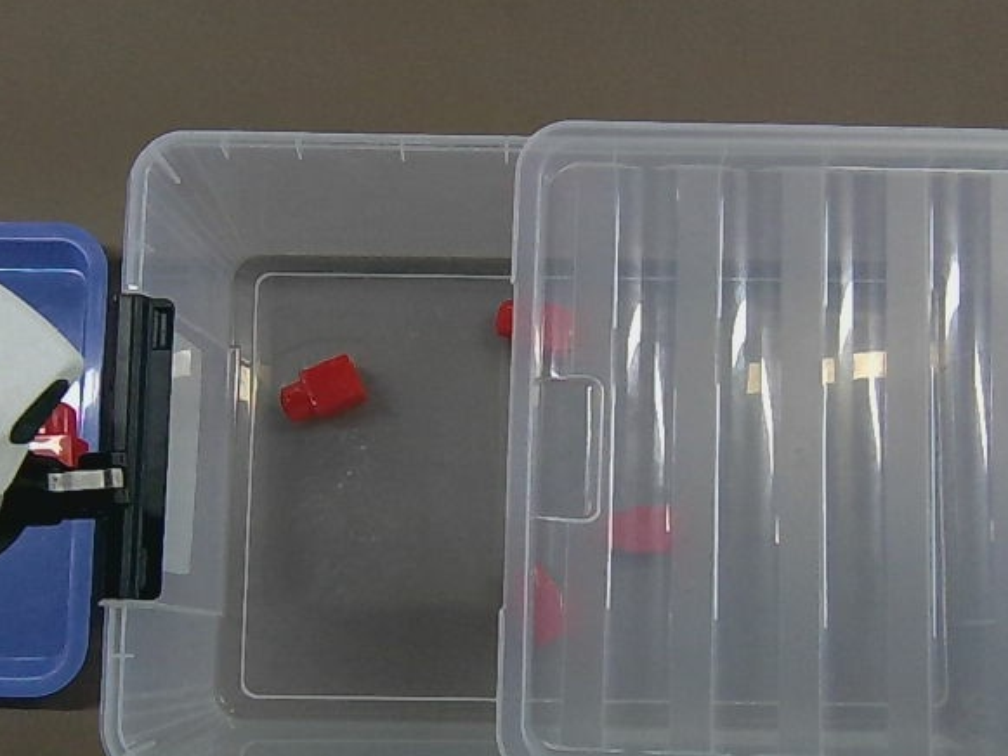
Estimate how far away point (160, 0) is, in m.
0.891
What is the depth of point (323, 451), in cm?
85.6
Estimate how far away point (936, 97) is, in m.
0.888
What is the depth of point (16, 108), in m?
0.887
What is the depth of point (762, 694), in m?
0.664
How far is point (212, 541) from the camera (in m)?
0.847
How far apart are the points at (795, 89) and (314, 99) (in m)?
0.360
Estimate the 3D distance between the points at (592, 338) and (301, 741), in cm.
35.9
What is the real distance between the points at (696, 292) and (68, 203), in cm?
48.2
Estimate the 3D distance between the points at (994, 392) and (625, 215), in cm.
23.5
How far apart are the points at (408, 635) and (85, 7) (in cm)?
52.8
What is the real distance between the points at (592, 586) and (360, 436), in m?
0.254
